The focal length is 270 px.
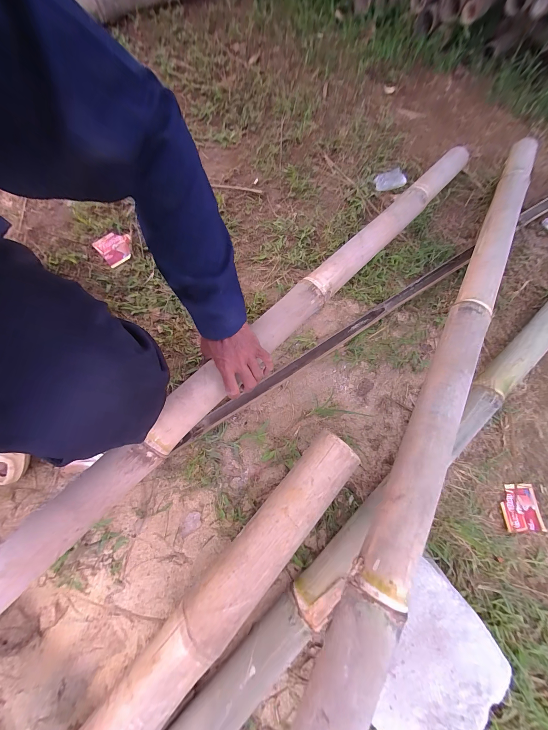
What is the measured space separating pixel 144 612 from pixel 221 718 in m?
0.183

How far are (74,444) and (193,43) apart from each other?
4.642ft

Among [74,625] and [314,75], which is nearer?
[74,625]

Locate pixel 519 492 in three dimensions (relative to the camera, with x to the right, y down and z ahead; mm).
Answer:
(499, 260, 541)

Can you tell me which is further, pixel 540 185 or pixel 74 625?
pixel 540 185

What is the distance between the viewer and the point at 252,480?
0.530 meters

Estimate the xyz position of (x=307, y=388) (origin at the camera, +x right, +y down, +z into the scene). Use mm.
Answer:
(75, 54, 600)

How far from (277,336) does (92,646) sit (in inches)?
23.60

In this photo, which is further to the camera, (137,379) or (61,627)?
(61,627)

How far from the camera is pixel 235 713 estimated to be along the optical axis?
0.369m

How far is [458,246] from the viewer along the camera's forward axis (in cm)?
72.8

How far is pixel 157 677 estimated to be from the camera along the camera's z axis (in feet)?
1.189

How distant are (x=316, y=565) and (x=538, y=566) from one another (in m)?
0.444

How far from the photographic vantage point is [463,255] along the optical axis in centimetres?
67.7

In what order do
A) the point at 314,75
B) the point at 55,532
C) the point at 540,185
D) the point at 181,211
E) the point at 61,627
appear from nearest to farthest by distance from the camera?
the point at 181,211 < the point at 55,532 < the point at 61,627 < the point at 540,185 < the point at 314,75

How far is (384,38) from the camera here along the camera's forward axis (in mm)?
875

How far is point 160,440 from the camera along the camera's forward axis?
1.259ft

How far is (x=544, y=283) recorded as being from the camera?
27.32 inches

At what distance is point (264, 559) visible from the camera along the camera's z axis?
1.305 ft

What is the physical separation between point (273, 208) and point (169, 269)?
1.716 ft

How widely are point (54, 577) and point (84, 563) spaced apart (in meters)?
0.049

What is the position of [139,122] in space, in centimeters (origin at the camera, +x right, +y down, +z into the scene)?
(-11.2, -20.3, 22.2)

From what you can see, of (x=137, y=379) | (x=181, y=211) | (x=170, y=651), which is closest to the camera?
(x=137, y=379)
